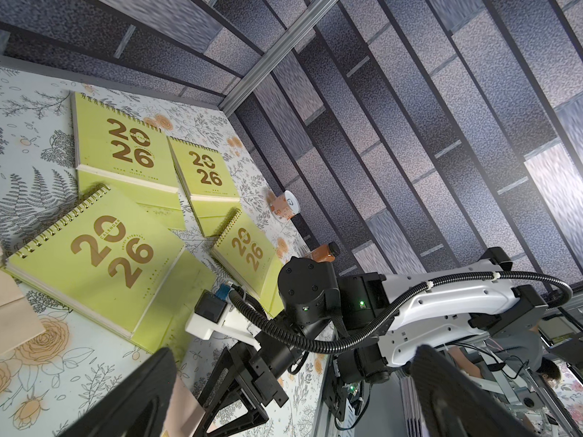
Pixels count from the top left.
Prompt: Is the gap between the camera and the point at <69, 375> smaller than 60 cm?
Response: Yes.

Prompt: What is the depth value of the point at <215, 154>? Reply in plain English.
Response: Depth: 61.7 cm.

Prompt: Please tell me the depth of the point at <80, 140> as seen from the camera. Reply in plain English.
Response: The point at <80, 140> sits about 35.1 cm away.

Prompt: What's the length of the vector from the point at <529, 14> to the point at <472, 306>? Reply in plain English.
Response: 69.0 cm

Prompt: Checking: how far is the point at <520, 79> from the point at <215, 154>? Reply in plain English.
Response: Close to 78.1 cm.

